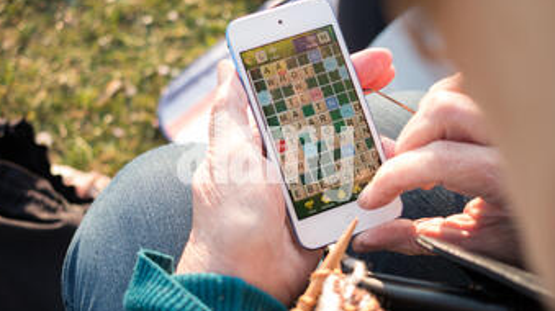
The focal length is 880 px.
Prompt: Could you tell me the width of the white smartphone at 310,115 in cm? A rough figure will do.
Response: The white smartphone at 310,115: about 6 centimetres.

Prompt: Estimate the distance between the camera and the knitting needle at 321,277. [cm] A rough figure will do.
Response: Looks like 37 centimetres.

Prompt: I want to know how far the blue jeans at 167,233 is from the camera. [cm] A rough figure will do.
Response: Looks like 48 centimetres.

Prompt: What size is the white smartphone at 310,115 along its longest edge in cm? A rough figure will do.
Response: My estimate is 13 centimetres.

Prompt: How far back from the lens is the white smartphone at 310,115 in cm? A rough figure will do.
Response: Its depth is about 49 centimetres.

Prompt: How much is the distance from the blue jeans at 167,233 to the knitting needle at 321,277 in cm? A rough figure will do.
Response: ~14 centimetres

